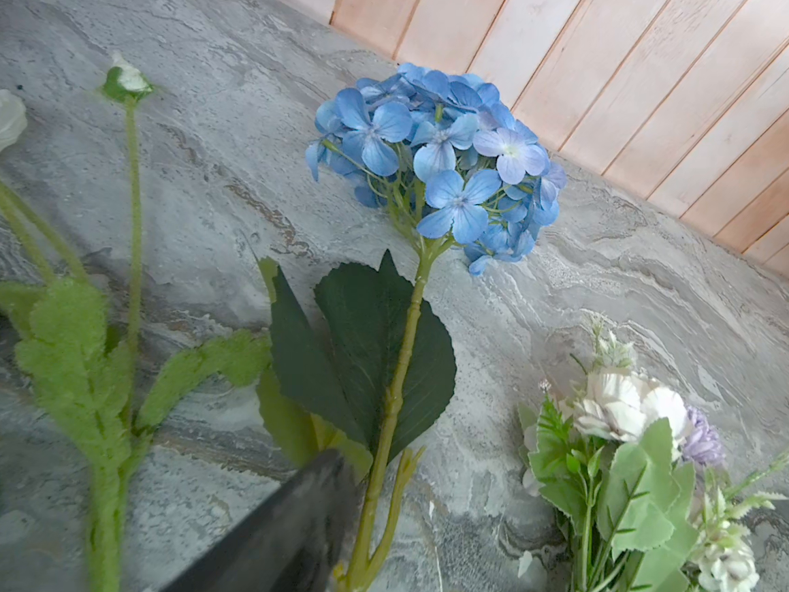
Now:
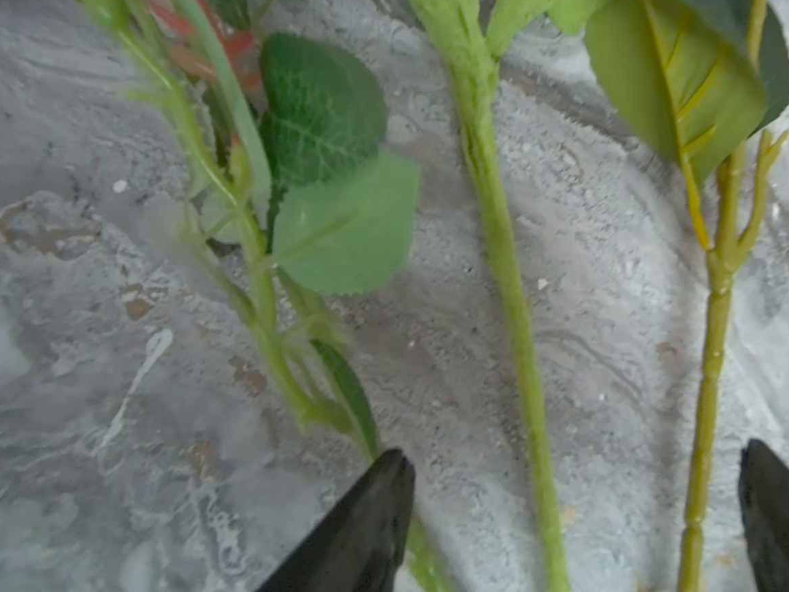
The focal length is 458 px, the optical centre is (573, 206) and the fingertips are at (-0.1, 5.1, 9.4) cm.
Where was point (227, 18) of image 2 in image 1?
out of view
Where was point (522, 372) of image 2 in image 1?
out of view
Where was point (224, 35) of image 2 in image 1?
out of view
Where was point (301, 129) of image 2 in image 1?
out of view
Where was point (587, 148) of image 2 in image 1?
[240, 493]
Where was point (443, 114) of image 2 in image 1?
[75, 496]
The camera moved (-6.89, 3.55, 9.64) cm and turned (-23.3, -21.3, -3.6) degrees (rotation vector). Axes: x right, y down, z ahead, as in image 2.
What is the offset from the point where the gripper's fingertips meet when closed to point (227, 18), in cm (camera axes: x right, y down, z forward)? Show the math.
Match in image 1: out of view, so can't triangulate
Estimated depth ≈ 11.2 cm
Right of the camera ≈ -8.5 cm
Down from the camera ≈ -4.3 cm
From the fingertips = (right, down, depth) - fingertips = (-8.5, -4.3, 11.2) - (-0.1, 5.1, 9.4) = (-8.4, -9.4, 1.8) cm
Between the fingers? no
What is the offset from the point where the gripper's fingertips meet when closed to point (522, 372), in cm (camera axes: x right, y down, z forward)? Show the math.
Match in image 1: out of view, so can't triangulate
Estimated depth ≈ 15.1 cm
Right of the camera ≈ -1.7 cm
Down from the camera ≈ 5.1 cm
From the fingertips = (right, down, depth) - fingertips = (-1.7, 5.1, 15.1) - (-0.1, 5.1, 9.4) = (-1.6, 0.0, 5.7) cm
Between the fingers? no
